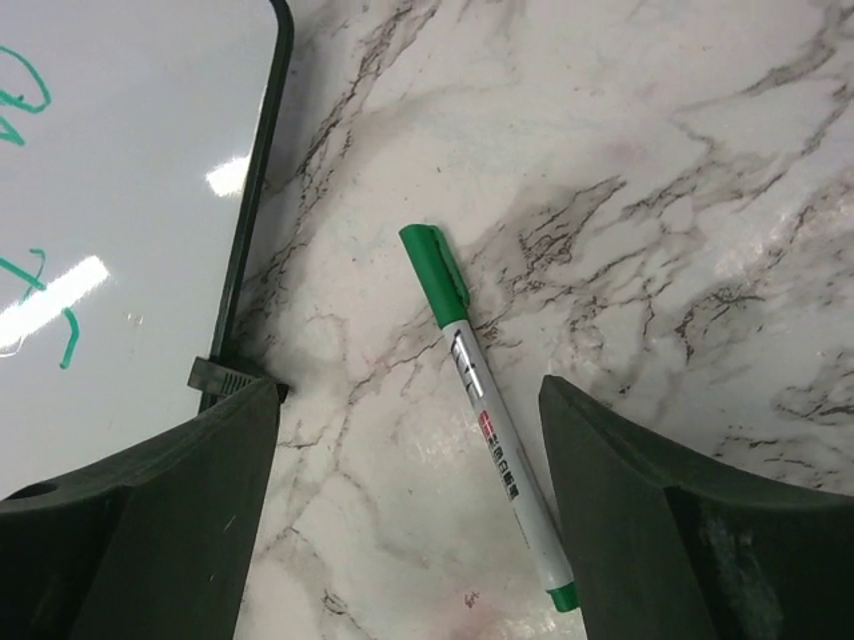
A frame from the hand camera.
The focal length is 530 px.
> depth from camera for the whiteboard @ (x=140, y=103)
[metres]
0.222 meters.
> Lateral offset, tool tip to the whiteboard (metres)?
Left 0.117 meters.
> gripper has to go left to reach the marker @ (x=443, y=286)?
No.
